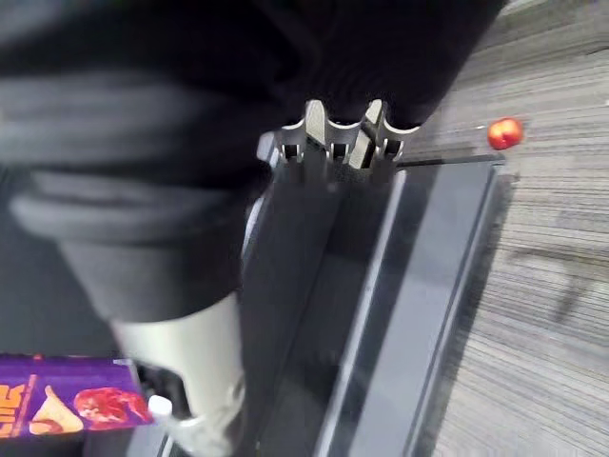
If I drew a straight line from point [555, 219] to point [549, 307], how long would it be?
[A] 495mm [B] 283mm [C] 161mm [D] 92mm
-> C
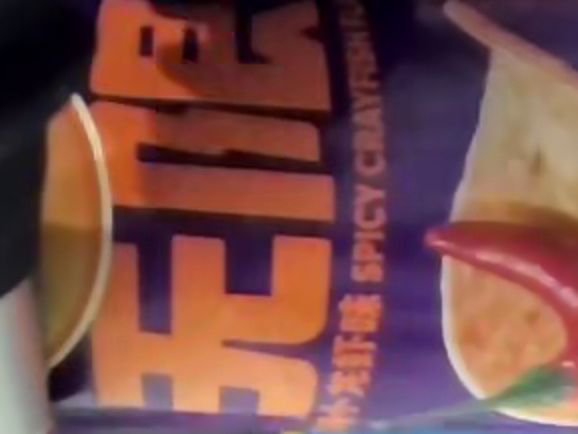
If I drew a straight line from point [161, 133] to point [547, 421], how long would it be?
[A] 69mm [B] 144mm [C] 33mm
-> A
